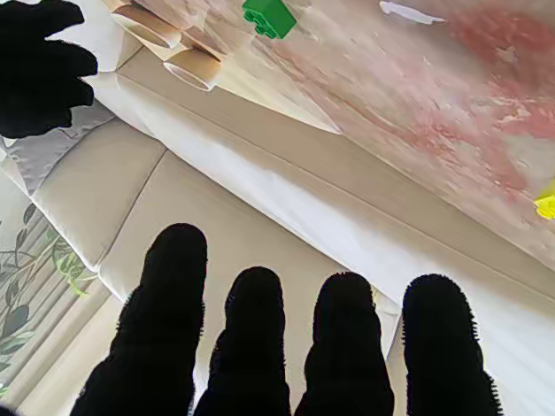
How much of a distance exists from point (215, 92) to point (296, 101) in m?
0.194

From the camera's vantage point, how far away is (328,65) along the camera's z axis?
16.39 inches

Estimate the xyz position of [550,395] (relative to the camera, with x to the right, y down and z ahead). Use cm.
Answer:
(25.2, 17.4, 50.0)

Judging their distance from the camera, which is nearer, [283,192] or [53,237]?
[283,192]

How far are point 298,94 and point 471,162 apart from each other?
22.5 cm

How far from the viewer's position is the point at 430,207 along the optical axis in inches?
22.74

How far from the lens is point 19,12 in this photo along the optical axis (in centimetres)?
24.0

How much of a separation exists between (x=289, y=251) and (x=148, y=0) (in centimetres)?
45.3

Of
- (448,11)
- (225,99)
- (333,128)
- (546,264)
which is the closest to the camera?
(448,11)

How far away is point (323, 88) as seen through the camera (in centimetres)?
48.2

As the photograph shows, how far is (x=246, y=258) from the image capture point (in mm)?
626

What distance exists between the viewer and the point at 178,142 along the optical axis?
0.720 m

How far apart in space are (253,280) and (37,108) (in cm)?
16.8

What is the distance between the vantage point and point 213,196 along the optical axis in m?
0.679

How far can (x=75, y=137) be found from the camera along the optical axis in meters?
0.815

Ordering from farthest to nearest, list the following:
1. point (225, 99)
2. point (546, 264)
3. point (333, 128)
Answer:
point (225, 99) > point (333, 128) > point (546, 264)

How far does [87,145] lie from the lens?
0.799 m

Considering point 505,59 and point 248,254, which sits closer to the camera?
point 505,59

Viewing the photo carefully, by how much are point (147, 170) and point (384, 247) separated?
37.5 centimetres

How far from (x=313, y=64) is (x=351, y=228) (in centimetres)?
22.9

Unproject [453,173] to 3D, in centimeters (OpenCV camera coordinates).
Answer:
(15.4, -3.2, 45.5)

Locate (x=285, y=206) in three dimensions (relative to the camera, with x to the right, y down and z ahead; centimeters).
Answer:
(0.8, -0.3, 63.5)
